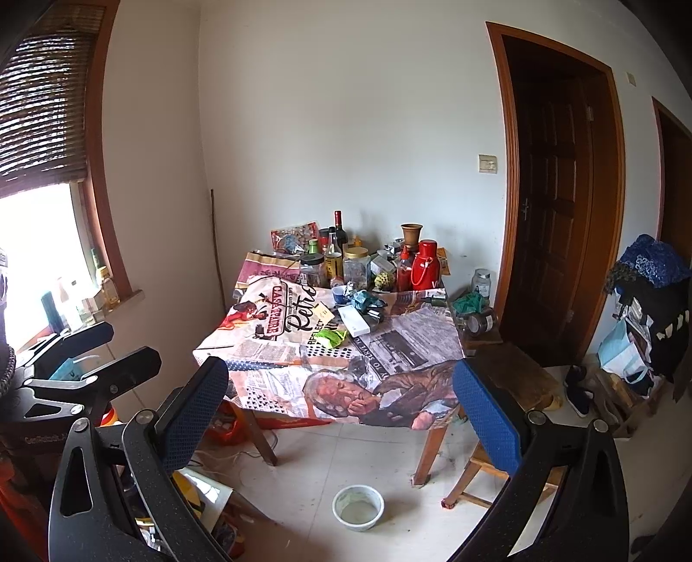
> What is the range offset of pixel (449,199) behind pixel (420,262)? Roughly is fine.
About 19 cm.
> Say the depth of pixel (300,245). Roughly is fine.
About 130 cm.
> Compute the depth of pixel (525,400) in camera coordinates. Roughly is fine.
About 73 cm.
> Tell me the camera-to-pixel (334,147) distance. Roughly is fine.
About 111 cm.
